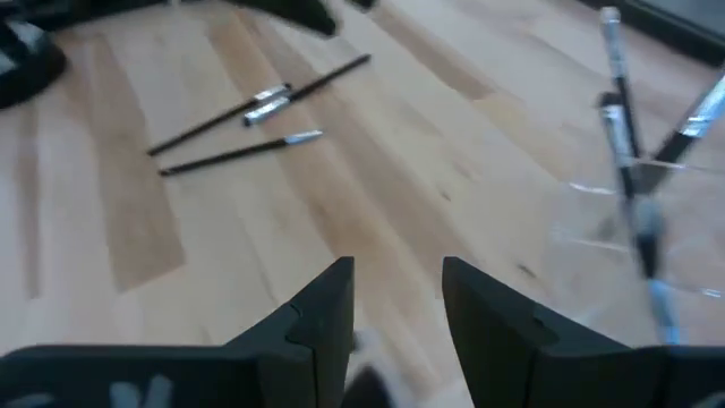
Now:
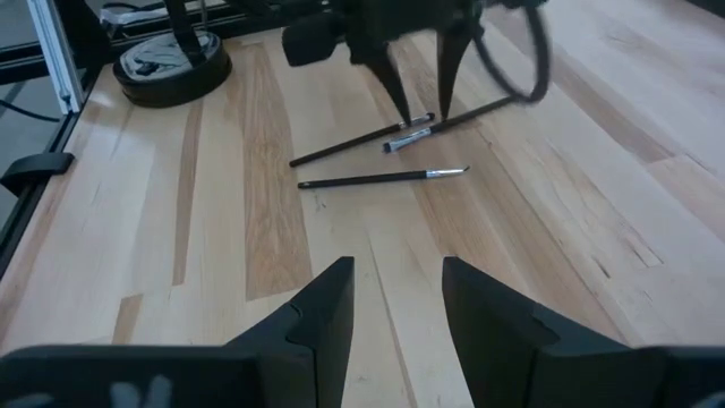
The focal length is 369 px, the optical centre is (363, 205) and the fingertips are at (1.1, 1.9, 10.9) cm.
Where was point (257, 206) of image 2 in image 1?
[117, 202]
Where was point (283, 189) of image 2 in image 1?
[144, 180]
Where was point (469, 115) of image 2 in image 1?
[323, 79]
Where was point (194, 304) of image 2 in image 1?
[57, 312]
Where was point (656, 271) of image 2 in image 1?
[478, 185]
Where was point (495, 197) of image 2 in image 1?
[353, 152]
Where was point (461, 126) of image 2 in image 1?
[316, 91]
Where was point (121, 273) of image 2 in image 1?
out of view
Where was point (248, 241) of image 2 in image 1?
[111, 238]
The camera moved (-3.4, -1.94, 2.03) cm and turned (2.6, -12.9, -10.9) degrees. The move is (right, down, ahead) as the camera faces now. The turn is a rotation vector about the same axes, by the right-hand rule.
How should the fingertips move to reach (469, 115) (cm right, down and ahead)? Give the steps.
Match in image 1: (323, 79)
Lens distortion: small
Corrected for the turn = (323, 79) rotated by (-2.6, 12.9, 10.9) degrees = (429, 99)
Parallax in x = 429 - 469 = -40 px
Pixels from centre = 429 - 363 = 66 px
Depth = (focal length × move right - pixels from centre × move ahead) / parallax = (369 × (-3.4) - 66 × 2.03) / (-40) = (-1254.6 - 133.98) / (-40) = -1388.58 / (-40) = 34.7 cm
Right of the camera = (x - centre x) × depth / focal length = (469 - 363) × 34.7 / 369 = 10.0 cm
Down from the camera = (y - centre y) × depth / focal length = (115 - 205) × 34.7 / 369 = -8.5 cm
Offset = (right, down, depth) - fingertips = (10.0, -8.5, 34.7) - (1.1, 1.9, 10.9) = (8.9, -10.4, 23.8) cm
Between the fingers? no
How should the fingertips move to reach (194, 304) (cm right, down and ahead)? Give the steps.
Match in image 1: (57, 312)
Lens distortion: small
Corrected for the turn = (57, 312) rotated by (-2.6, 12.9, 10.9) degrees = (161, 269)
Parallax in y = 269 - 304 = -35 px
Pixels from centre = 269 - 205 = 64 px
Depth = (focal length × move down - pixels from centre × move ahead) / parallax = (369 × (-1.94) - 64 × 2.03) / (-35) = (-715.86 - 129.92) / (-35) = -845.78 / (-35) = 24.2 cm
Right of the camera = (x - centre x) × depth / focal length = (194 - 363) × 24.2 / 369 = -11.1 cm
Down from the camera = (y - centre y) × depth / focal length = (304 - 205) × 24.2 / 369 = 6.5 cm
Offset = (right, down, depth) - fingertips = (-11.1, 6.5, 24.2) - (1.1, 1.9, 10.9) = (-12.2, 4.6, 13.3) cm
Between the fingers? no
